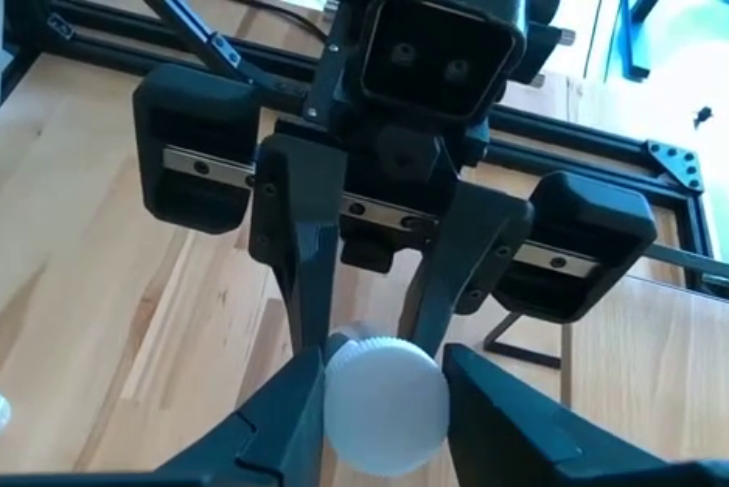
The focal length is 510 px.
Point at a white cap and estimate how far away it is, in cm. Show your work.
Pixel: (384, 388)
Opposite edges: (386, 336), (386, 476)
Size in the image = 476 - 336 = 140 px
True size ~ 2.7 cm
Distance from the camera = focal length * true size / size in the image = 510 * 2.7 / 140 = 9.8 cm
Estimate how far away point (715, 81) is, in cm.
207.2
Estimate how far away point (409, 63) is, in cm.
17.1
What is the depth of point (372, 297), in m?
0.455
